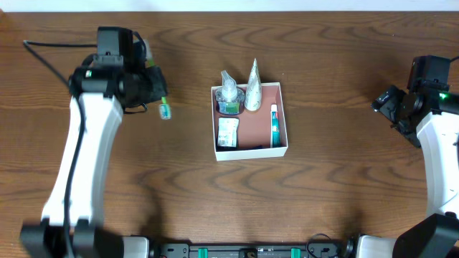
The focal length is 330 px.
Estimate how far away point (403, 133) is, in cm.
70.8
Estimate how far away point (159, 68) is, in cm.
65.3
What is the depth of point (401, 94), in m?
0.709
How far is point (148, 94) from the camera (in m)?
0.650
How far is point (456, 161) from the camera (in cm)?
45.9
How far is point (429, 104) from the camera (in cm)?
51.7
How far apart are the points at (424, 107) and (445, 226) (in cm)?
20.5
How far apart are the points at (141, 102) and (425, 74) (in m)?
0.542
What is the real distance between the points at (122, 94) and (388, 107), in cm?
55.3
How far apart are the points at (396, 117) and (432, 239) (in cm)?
33.6
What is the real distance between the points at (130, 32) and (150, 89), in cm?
12.1
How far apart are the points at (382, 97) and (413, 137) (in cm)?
10.8
